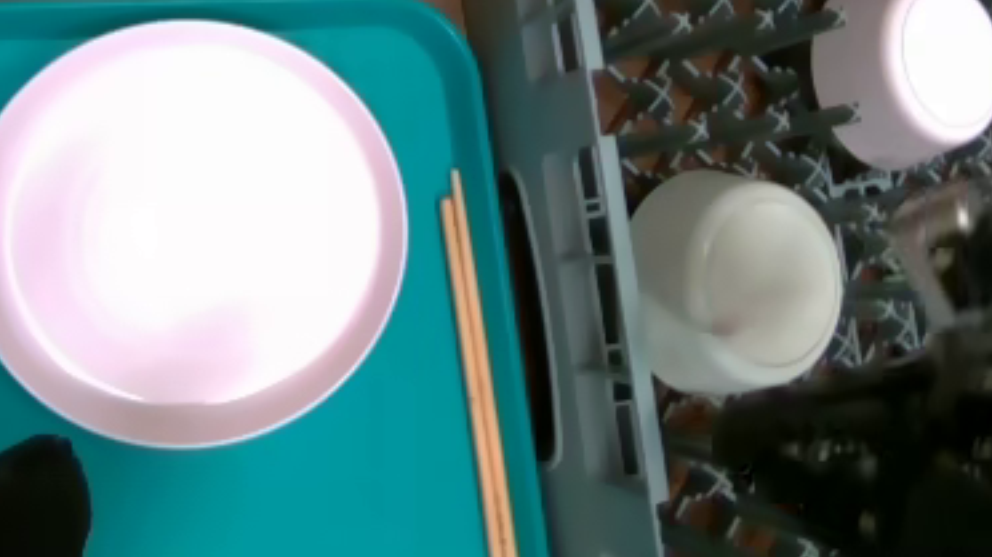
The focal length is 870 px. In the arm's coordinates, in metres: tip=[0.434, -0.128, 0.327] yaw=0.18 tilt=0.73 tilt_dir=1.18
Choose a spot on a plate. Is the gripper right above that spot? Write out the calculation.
Plate: at (188, 235)
Spot straight below the gripper: (181, 340)
Error right in the image ≈ 0.000 m
Error up in the image ≈ 0.047 m
Image right, in the arm's axes = (cos(yaw), sin(yaw)) = (cos(0.18), sin(0.18)) = (0.984, 0.179)
Image up, in the arm's axes = (-sin(yaw), cos(yaw)) = (-0.179, 0.984)
Move = error right × image right + error up × image up = 0.000 × (0.984, 0.179) + 0.047 × (-0.179, 0.984) = (-0.008, 0.046) m
Goal = tip + move = (0.434, -0.128) + (-0.008, 0.046) = (0.426, -0.082) m
Distance to move = √((-0.008)² + 0.046²) = 0.047 m
Lined up (within 0.02 m)? 0.047 ≥ 0.02, so no
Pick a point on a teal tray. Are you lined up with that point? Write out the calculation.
Teal tray: at (294, 542)
Spot straight below the gripper: (181, 340)
Error right in the image ≈ 0.055 m
Error up in the image ≈ -0.092 m
Image right, in the arm's axes = (cos(yaw), sin(yaw)) = (cos(0.18), sin(0.18)) = (0.984, 0.179)
Image up, in the arm's axes = (-sin(yaw), cos(yaw)) = (-0.179, 0.984)
Move = error right × image right + error up × image up = 0.055 × (0.984, 0.179) + (-0.092) × (-0.179, 0.984) = (0.071, -0.081) m
Goal = tip + move = (0.434, -0.128) + (0.071, -0.081) = (0.505, -0.209) m
Distance to move = √(0.071² + (-0.081)²) = 0.108 m
Lined up (within 0.02 m)? 0.108 ≥ 0.02, so no
